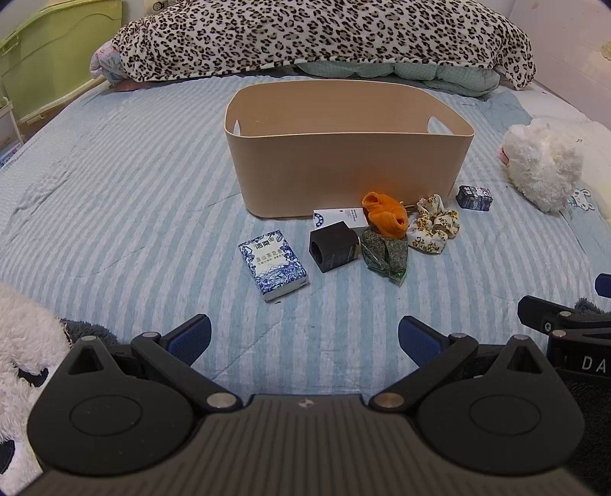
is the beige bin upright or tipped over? The beige bin is standing upright.
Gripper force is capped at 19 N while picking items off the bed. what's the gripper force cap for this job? 19 N
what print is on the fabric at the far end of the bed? It has a black and brown leopard print on a pale background.
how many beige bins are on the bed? One
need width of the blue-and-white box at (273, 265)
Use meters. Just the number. 0.047
